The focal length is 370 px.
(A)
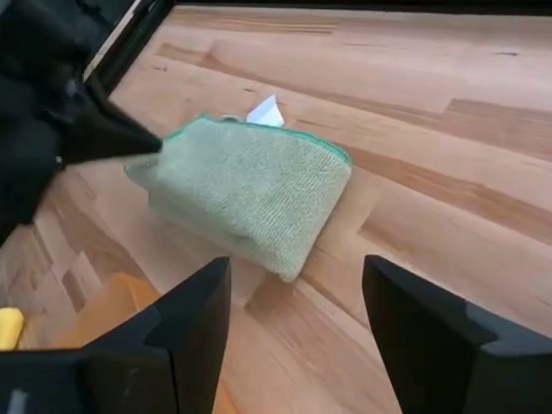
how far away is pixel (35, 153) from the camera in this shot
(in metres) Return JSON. {"answer_m": 0.22}
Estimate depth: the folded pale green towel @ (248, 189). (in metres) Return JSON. {"answer_m": 0.26}
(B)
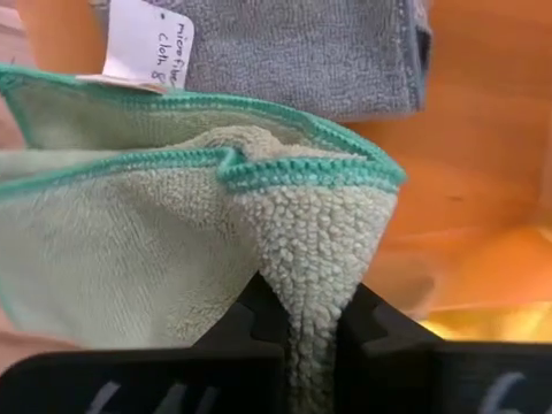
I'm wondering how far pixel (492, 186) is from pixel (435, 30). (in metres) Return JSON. {"answer_m": 0.10}
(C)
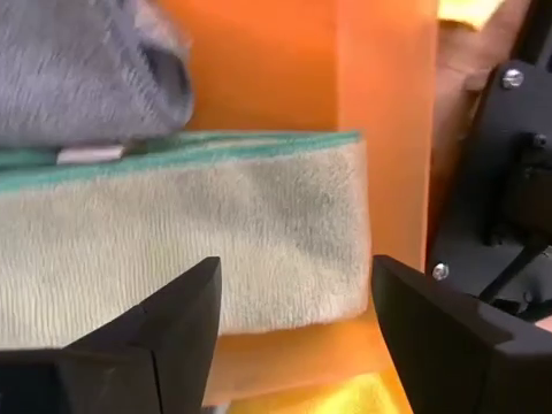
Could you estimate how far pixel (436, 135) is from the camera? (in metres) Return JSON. {"answer_m": 0.22}
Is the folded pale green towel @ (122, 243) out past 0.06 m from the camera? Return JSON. {"answer": true}
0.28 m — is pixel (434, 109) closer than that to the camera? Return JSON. {"answer": true}
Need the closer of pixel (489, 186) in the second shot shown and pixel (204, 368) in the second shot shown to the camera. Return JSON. {"answer": "pixel (204, 368) in the second shot shown"}
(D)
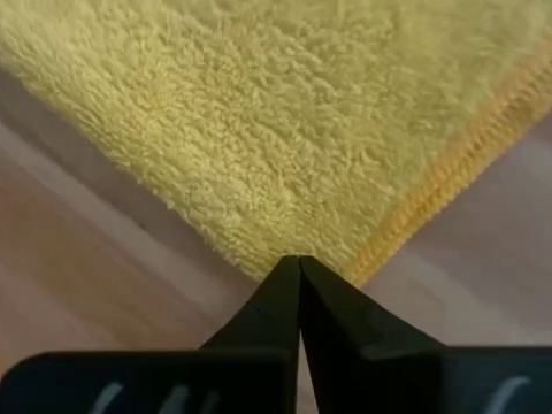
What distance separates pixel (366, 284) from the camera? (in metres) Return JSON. {"answer_m": 0.11}
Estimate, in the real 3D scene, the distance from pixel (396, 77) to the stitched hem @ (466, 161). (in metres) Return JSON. {"answer_m": 0.03}
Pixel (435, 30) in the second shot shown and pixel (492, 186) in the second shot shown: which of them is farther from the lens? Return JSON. {"answer": "pixel (492, 186) in the second shot shown"}
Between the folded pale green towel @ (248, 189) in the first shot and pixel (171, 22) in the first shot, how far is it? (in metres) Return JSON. {"answer_m": 0.48}
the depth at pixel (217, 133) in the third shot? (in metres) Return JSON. {"answer_m": 0.18}
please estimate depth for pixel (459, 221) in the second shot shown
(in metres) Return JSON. {"answer_m": 0.24}
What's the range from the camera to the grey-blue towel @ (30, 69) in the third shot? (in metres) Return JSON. {"answer_m": 0.13}
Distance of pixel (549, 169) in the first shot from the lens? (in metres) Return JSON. {"answer_m": 0.21}
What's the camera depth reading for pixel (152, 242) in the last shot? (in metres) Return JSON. {"answer_m": 0.12}
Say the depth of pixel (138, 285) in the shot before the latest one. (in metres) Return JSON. {"answer_m": 0.15}
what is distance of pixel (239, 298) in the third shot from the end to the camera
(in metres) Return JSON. {"answer_m": 0.08}
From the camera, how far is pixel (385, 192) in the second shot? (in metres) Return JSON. {"answer_m": 0.09}
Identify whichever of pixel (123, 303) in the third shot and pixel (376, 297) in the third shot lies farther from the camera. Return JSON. {"answer": "pixel (123, 303) in the third shot"}
